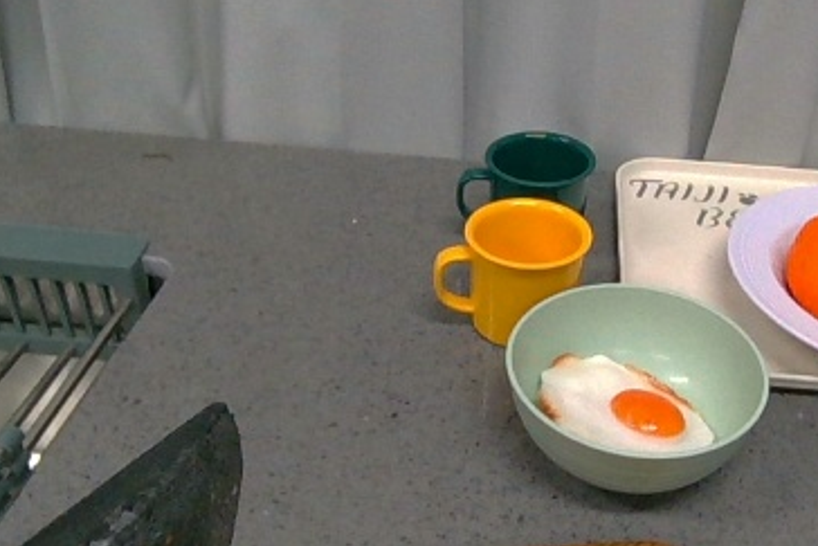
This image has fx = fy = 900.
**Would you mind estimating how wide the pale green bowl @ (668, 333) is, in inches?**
5.1 inches.

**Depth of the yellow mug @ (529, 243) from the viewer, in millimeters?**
576 millimeters.

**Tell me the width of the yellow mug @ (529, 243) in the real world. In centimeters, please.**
9.1 centimeters.

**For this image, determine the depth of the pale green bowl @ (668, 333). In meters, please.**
0.516 meters.

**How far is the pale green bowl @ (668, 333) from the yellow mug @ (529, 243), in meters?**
0.113 meters.

